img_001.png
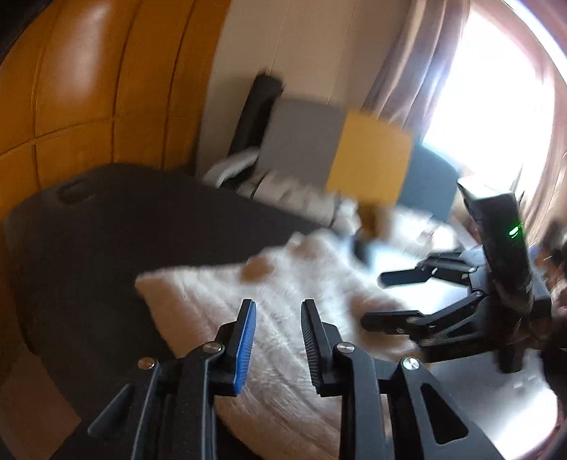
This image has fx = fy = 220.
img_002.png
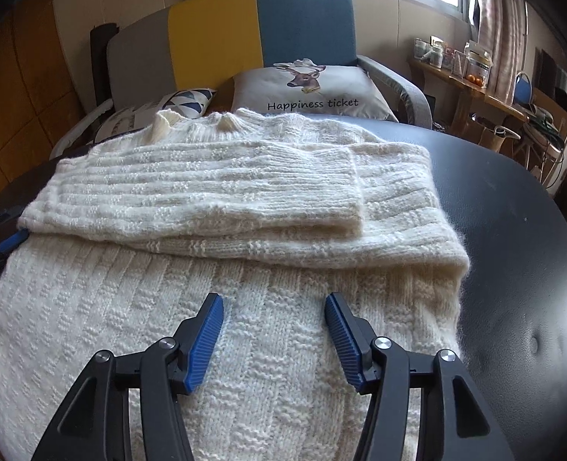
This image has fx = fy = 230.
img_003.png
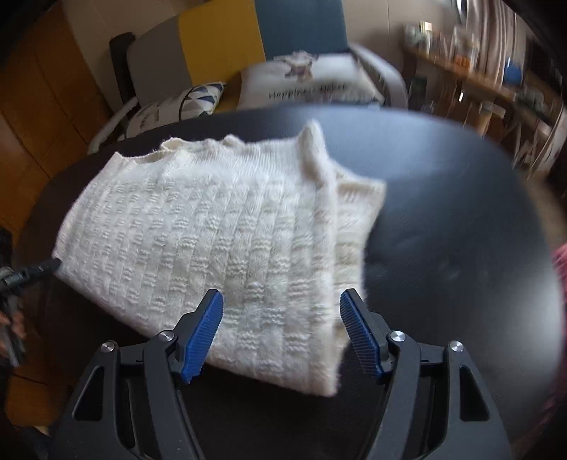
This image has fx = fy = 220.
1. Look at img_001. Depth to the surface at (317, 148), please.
105.5 cm
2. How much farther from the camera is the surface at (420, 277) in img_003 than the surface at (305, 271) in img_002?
4.8 cm
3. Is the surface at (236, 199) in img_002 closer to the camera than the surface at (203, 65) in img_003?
Yes
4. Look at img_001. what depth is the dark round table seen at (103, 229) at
32.4 cm
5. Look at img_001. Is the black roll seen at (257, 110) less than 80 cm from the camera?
No
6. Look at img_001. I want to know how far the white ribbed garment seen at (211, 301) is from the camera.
16.9 cm
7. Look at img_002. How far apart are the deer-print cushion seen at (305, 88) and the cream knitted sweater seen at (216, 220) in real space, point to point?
66.3 cm
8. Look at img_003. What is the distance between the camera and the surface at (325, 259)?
16.2 cm
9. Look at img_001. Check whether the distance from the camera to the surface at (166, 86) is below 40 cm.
No
